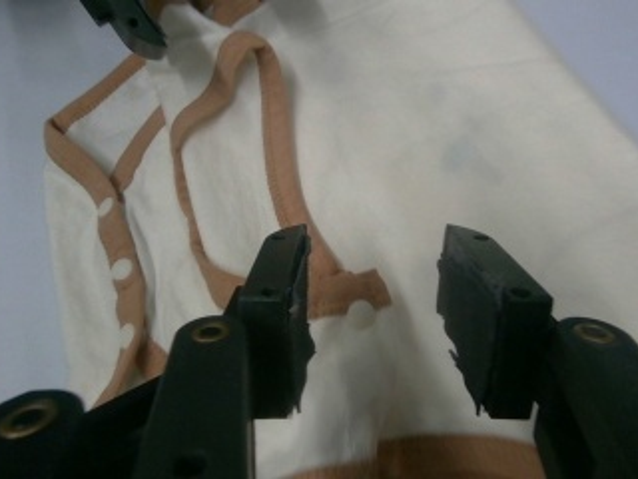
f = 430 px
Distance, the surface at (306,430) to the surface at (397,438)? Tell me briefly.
~2.9 centimetres
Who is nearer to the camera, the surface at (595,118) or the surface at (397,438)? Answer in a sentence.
The surface at (397,438) is in front.
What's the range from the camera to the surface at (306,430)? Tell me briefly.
Around 13.8 centimetres.
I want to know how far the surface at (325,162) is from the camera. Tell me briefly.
About 17.7 centimetres from the camera.
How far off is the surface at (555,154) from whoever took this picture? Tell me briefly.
16.3 centimetres or so.
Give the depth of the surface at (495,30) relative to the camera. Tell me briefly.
19.2 centimetres or so.
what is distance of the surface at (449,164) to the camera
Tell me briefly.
Roughly 16.8 centimetres.
